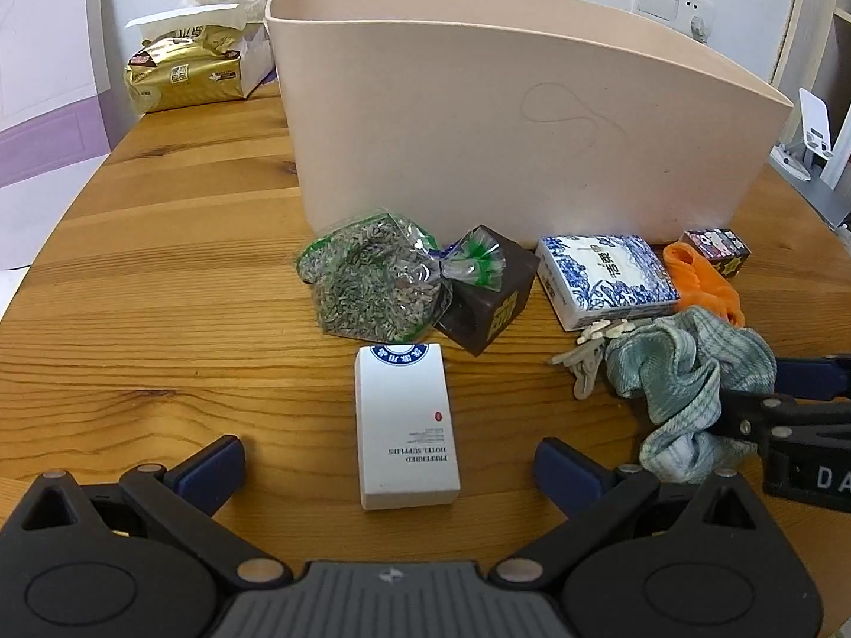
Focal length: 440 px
To pick up the white box at <405, 424>, how wide is it across? No need to be exact. It may not be in the frame, in which case answer none. roughly 3cm
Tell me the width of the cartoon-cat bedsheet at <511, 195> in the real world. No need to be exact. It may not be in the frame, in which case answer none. none
